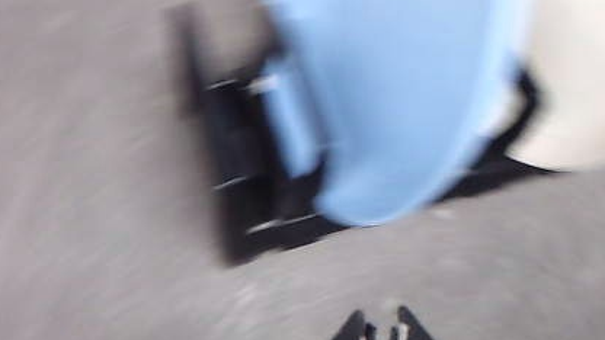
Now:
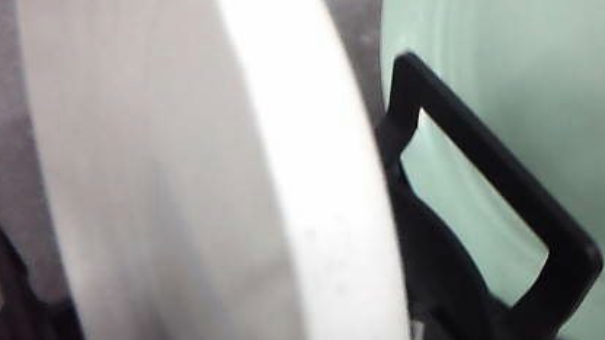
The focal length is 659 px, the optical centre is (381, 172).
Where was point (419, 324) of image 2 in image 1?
on the gripper
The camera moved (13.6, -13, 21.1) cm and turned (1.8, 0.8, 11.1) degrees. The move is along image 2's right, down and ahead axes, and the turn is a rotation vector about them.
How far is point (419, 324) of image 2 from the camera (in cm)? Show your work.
Match in image 1: it moves with the camera, so can't triangulate
Depth by eye ≈ 11.9 cm
